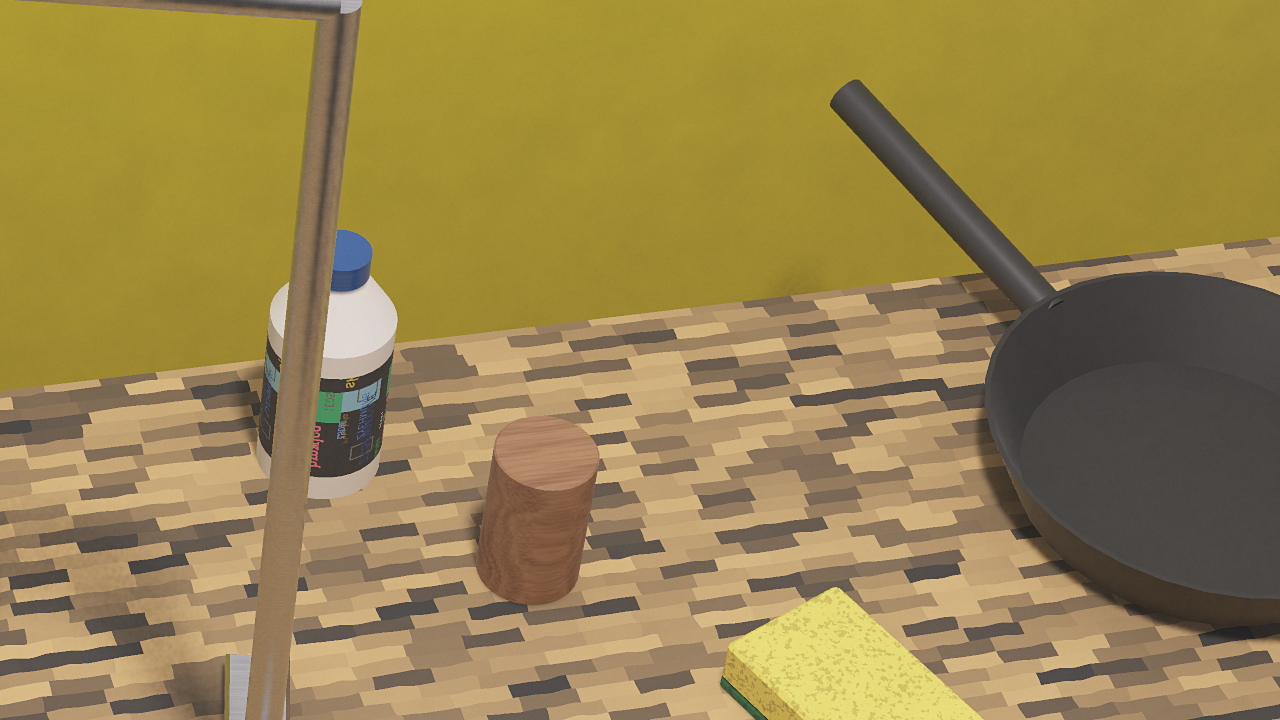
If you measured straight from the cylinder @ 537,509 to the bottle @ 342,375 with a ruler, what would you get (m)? about 0.12 m
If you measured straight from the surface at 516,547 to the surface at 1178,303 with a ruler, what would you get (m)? about 0.42 m
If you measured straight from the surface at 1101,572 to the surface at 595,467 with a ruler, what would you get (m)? about 0.27 m
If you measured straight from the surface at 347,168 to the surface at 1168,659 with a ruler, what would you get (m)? about 0.61 m
